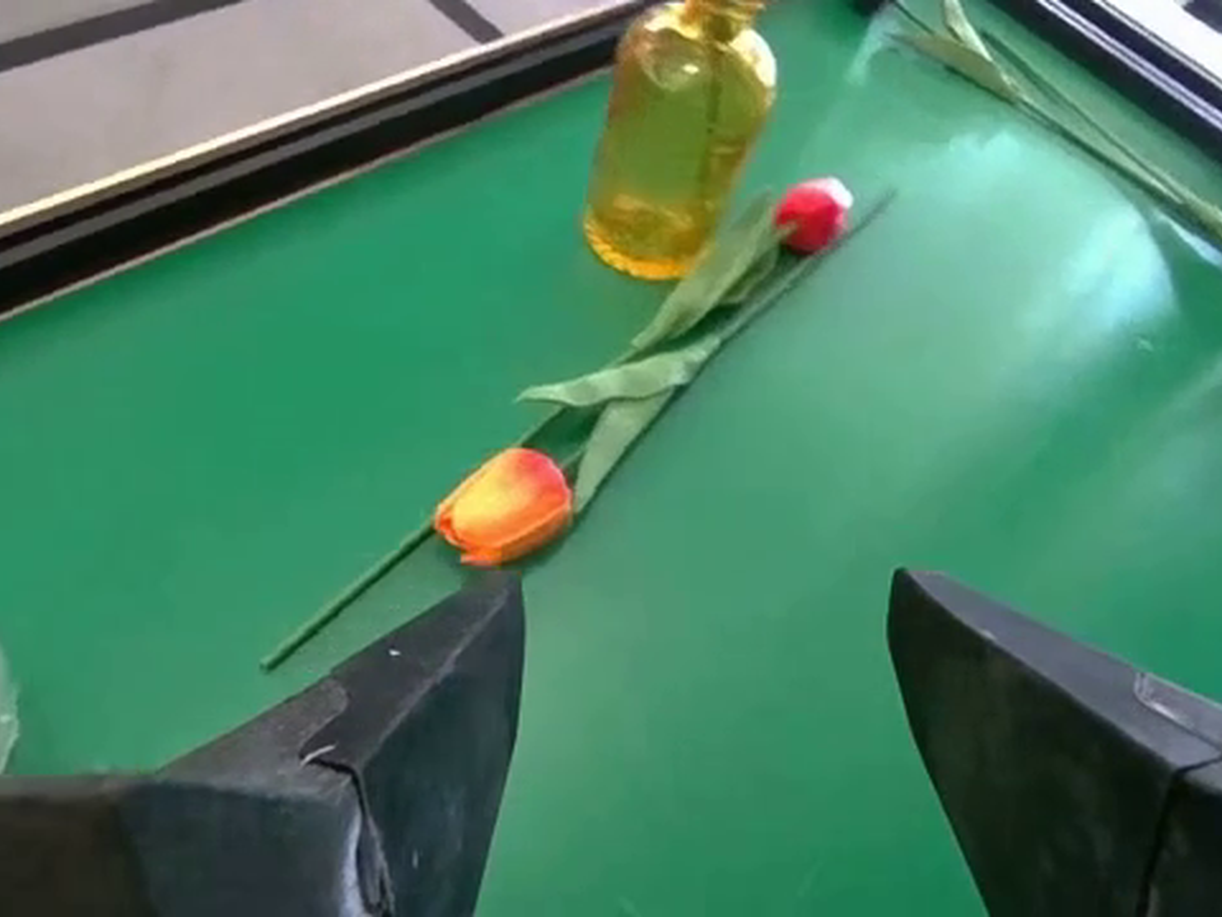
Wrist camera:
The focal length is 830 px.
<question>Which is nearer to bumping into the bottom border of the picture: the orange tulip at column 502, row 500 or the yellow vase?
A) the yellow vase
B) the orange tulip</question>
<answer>B) the orange tulip</answer>
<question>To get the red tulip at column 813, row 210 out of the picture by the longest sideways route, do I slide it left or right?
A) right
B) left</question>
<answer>B) left</answer>
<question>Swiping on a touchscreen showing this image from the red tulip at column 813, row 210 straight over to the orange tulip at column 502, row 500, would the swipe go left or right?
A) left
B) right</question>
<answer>A) left</answer>
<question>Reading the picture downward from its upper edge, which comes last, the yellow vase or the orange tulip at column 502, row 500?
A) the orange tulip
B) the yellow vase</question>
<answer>A) the orange tulip</answer>
